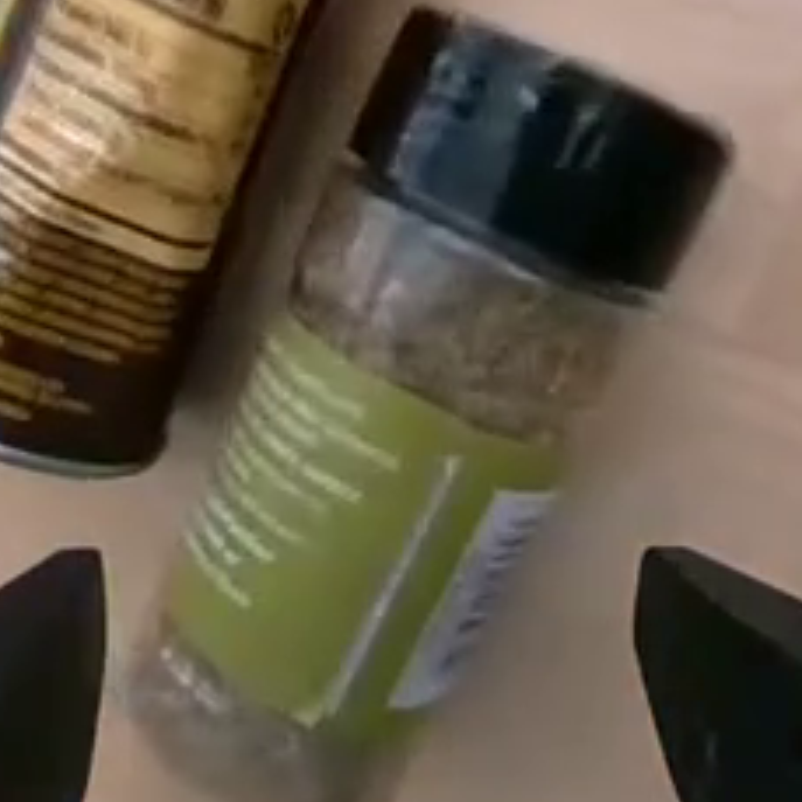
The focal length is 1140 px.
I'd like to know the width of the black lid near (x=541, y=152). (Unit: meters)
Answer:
0.021 meters
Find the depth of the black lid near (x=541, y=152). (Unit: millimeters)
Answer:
128 millimeters
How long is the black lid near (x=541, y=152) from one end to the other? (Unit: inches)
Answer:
1.7 inches
